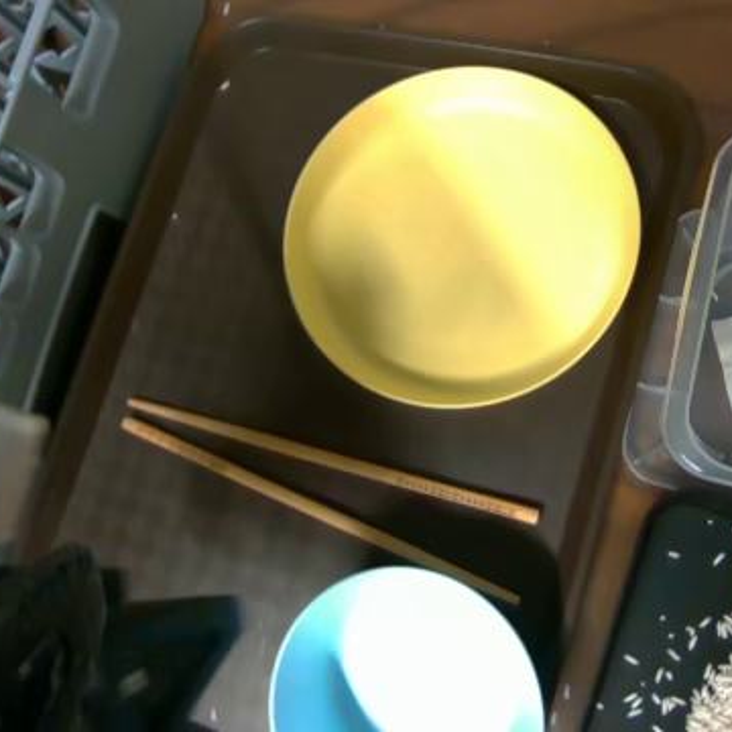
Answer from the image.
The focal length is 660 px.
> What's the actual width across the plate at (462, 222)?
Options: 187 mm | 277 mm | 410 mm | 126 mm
187 mm
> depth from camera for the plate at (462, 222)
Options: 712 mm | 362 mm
362 mm
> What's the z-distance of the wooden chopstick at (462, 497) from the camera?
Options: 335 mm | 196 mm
335 mm
